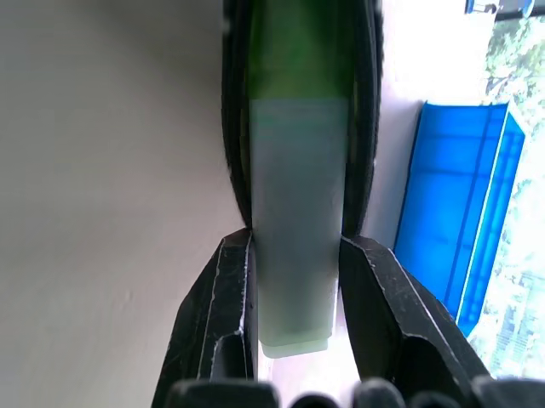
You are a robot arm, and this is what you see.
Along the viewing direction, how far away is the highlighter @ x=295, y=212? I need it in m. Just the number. 0.084
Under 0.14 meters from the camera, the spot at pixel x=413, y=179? No.
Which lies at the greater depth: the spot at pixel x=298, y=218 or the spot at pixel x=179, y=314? spot at pixel x=298, y=218
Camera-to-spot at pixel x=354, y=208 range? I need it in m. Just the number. 0.088
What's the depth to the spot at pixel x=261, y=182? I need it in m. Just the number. 0.082
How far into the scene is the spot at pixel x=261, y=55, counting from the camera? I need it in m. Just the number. 0.074
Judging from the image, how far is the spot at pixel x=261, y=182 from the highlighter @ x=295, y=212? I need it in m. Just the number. 0.012
